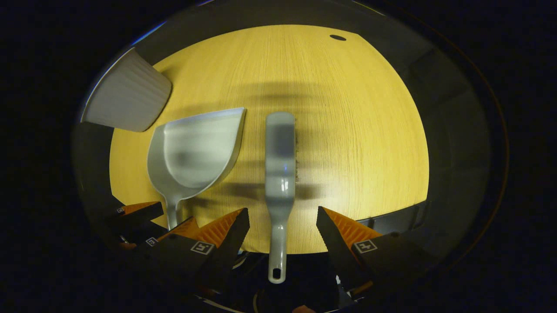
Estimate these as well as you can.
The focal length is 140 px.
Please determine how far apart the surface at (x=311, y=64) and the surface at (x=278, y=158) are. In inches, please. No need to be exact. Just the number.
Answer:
9
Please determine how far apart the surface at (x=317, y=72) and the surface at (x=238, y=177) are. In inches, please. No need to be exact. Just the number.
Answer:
10
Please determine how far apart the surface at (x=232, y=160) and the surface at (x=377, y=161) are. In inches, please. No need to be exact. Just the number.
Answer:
9
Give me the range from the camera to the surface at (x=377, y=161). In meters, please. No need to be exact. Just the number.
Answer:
0.19
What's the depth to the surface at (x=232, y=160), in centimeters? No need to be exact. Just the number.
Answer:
20
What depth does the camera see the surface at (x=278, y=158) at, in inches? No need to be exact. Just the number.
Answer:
6
